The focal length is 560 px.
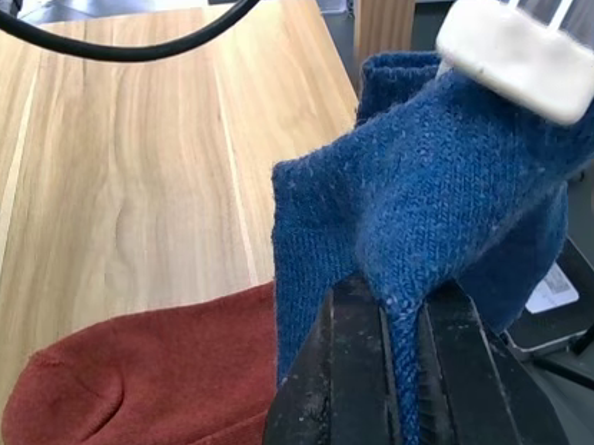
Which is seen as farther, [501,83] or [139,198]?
[139,198]

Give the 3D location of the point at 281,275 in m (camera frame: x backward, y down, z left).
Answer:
(-0.132, 0.012, 0.003)

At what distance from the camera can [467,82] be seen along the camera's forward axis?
3.68 inches

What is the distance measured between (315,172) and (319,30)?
42.0 cm

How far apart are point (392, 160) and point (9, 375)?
27.2 cm

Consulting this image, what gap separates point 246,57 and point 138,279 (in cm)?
23.2

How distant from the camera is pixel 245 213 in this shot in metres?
0.368

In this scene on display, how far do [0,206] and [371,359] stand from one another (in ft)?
1.189

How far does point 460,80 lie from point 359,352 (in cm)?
5.2

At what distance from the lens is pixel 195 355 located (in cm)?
28.0

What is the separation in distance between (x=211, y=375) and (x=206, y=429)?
2.8 centimetres

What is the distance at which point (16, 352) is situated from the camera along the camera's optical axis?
0.994 ft

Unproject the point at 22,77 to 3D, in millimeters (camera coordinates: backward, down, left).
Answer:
(-457, -115, 217)

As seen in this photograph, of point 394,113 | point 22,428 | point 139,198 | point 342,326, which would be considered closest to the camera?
point 342,326

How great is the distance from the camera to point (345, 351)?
69mm

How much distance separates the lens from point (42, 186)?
38.6cm

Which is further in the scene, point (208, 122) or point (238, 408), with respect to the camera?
point (208, 122)

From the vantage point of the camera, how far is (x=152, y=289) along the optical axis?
1.085 feet

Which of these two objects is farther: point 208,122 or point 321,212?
point 208,122

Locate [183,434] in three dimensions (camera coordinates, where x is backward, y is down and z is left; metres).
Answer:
(-0.252, 0.094, 0.050)

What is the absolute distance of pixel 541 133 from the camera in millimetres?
90

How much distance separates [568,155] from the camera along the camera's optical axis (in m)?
0.093

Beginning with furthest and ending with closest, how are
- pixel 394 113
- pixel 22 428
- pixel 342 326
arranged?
pixel 22 428, pixel 394 113, pixel 342 326
